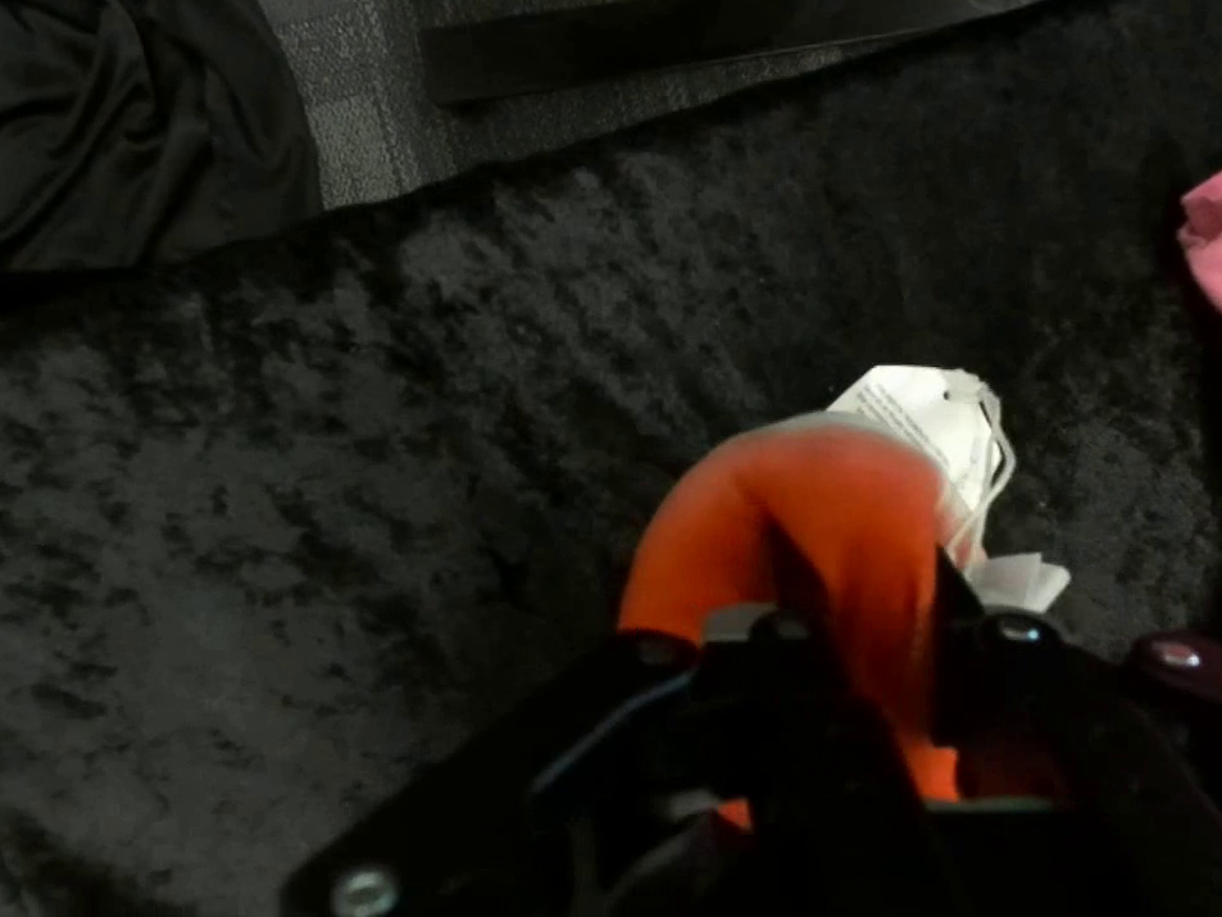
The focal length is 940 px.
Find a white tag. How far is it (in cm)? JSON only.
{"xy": [922, 409], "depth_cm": 20.1}
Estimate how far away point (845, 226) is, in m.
0.20
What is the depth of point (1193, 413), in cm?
21.2
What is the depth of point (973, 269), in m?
0.20
